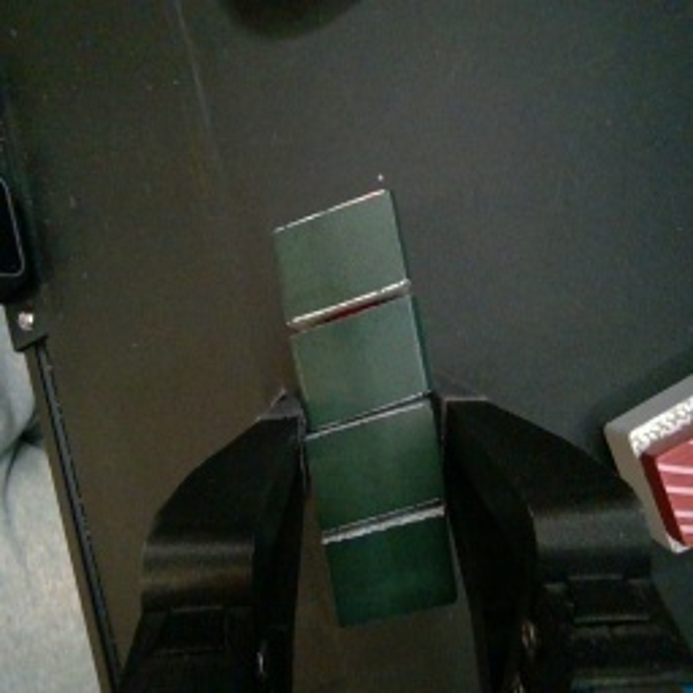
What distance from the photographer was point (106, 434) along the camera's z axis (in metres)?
0.217

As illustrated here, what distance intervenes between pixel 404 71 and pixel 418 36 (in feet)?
0.050

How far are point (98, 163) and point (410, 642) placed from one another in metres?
0.242

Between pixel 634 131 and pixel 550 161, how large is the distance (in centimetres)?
3.9

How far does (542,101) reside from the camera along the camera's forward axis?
20.2 cm

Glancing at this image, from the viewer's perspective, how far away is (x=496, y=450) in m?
0.091

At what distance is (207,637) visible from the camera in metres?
0.068

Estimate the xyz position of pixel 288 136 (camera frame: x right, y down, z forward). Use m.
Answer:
(-0.031, -0.079, 0.214)

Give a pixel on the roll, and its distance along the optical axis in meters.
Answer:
(366,401), 0.116 meters

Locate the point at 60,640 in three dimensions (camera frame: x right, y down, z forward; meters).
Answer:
(-0.148, 0.114, 0.216)

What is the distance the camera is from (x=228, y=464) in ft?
0.300

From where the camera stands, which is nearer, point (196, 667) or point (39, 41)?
point (196, 667)

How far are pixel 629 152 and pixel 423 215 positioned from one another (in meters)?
0.098

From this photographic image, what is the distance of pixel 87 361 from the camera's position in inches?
8.66

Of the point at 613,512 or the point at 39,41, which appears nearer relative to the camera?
the point at 613,512

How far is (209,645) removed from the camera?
67 mm

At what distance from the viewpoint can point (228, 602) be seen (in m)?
0.070
